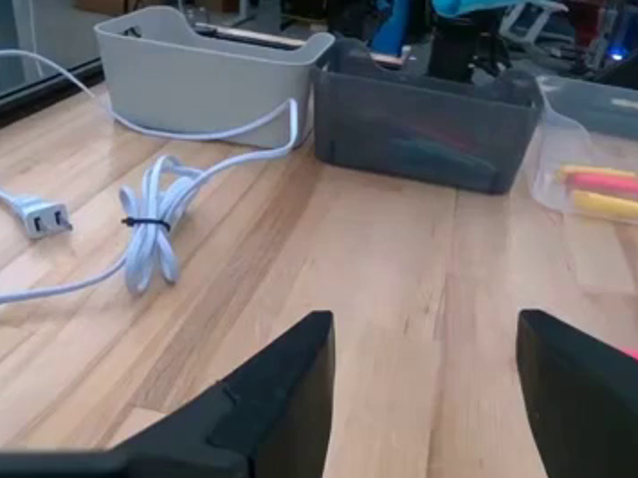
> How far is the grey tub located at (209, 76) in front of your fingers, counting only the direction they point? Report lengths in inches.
about 16.2in
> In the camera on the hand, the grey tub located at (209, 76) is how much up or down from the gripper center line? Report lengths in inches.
up: 0.7in
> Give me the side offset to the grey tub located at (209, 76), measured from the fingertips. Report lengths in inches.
left: 6.0in
